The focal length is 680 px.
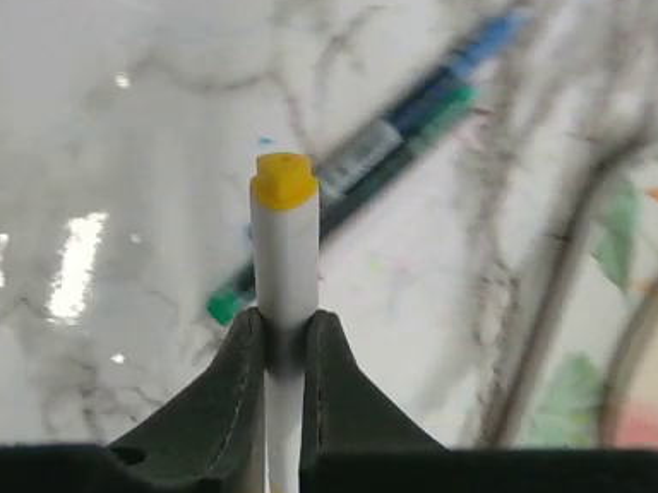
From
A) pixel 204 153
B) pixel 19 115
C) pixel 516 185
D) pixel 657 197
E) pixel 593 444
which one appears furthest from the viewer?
pixel 593 444

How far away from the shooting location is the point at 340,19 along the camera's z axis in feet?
0.677

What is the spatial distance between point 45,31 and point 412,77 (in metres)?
0.113

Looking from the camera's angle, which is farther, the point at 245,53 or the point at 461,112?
the point at 461,112

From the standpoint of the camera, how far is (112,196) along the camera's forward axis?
19.8cm

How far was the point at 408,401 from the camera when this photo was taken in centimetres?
27.7

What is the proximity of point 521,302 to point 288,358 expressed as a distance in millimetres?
190

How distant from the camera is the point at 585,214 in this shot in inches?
10.83

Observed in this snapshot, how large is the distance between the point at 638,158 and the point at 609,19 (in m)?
0.057

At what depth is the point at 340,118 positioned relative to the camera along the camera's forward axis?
0.219 m

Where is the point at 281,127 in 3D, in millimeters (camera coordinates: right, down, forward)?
(-15, -37, 212)

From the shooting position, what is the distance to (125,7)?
18.1cm

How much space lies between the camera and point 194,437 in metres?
0.081

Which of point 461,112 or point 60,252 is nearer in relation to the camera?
point 60,252

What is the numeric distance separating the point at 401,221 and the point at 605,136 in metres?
0.094

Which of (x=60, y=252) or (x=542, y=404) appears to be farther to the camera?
(x=542, y=404)

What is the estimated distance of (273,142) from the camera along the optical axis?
21.2 centimetres

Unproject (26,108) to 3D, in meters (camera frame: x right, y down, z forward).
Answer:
(-0.082, -0.037, 0.180)

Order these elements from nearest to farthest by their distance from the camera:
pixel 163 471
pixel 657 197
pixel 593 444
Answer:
1. pixel 163 471
2. pixel 657 197
3. pixel 593 444

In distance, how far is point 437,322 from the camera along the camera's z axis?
0.267 meters

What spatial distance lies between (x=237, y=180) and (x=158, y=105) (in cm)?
3.4

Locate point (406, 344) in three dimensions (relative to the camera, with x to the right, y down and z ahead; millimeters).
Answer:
(31, 39, 265)

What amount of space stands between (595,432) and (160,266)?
0.228 m
